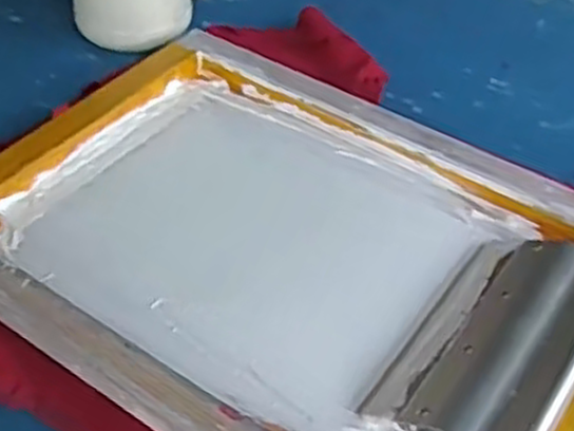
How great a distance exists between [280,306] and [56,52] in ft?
1.702

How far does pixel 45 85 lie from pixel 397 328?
0.548 meters

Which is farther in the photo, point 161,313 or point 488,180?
point 488,180

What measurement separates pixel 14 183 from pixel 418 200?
422 millimetres

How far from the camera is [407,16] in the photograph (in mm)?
1168

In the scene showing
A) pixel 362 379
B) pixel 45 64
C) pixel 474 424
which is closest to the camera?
pixel 474 424

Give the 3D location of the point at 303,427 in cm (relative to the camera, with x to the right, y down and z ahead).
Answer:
(1.3, 17.2, 66.1)

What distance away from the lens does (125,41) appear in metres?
1.056

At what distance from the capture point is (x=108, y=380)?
661 mm

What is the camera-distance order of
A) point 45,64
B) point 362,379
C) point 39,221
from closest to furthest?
point 362,379, point 39,221, point 45,64

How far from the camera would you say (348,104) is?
0.966 m

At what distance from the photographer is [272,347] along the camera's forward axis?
0.723m

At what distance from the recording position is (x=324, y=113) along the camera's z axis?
96.0 cm

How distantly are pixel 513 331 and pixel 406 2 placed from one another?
63.8 centimetres

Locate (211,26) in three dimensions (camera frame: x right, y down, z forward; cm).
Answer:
(-10.1, -25.0, 110.4)

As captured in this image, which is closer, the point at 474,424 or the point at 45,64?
the point at 474,424

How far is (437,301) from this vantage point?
0.763 m

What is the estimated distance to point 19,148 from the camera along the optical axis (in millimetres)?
857

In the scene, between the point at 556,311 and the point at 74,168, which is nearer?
the point at 556,311

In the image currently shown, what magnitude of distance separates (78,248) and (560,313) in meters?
0.453

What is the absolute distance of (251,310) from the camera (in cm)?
75.7

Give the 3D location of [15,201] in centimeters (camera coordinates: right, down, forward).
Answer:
(-28.0, -1.5, 83.0)

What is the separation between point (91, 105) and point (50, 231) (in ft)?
0.579
